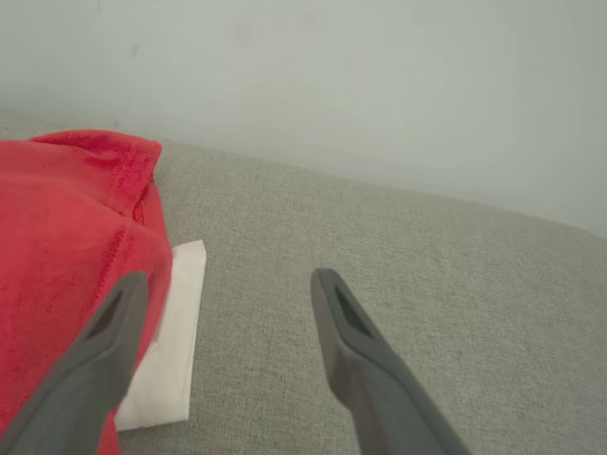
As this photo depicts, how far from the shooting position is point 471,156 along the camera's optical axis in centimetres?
46.2

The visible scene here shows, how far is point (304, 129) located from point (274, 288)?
0.879 ft

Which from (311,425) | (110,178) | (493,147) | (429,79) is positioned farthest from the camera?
(493,147)

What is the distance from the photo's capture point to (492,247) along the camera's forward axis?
305 mm

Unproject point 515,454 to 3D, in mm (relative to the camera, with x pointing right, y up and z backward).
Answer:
(97, -104, -189)

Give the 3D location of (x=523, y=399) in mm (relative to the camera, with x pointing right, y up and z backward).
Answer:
(110, -87, -213)

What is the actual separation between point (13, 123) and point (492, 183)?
1.523 ft

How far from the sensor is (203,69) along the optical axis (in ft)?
1.366

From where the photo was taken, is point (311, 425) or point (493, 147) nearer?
point (311, 425)

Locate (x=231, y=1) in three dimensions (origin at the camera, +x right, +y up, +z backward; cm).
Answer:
(-6.4, 19.9, -37.7)

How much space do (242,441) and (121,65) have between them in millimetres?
396

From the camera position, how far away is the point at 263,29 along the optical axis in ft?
1.286

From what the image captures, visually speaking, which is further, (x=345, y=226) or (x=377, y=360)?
(x=345, y=226)

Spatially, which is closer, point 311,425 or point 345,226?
point 311,425

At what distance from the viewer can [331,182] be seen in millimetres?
332

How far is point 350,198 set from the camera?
0.316 m

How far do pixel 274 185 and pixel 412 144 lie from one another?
0.696ft

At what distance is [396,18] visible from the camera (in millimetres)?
383

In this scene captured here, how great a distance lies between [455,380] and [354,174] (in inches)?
12.03

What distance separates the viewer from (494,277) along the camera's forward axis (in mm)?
280

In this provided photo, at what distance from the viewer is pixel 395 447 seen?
0.214 feet

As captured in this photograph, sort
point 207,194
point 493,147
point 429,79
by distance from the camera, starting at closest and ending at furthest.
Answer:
point 207,194 < point 429,79 < point 493,147

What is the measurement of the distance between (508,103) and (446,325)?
10.98 inches
